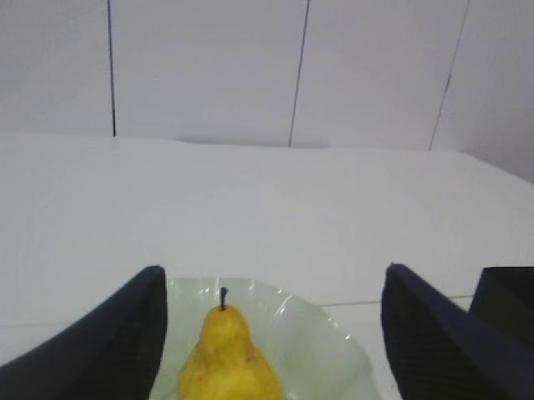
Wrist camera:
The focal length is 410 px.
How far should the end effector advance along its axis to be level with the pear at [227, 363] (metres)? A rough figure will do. 0.11 metres more.
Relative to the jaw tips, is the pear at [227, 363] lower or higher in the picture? The pear at [227, 363] is lower in the picture.
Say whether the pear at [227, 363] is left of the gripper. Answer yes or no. Yes
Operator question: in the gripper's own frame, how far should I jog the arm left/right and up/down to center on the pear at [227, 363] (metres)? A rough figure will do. The gripper should go 0.03 metres left and 0.13 metres down.
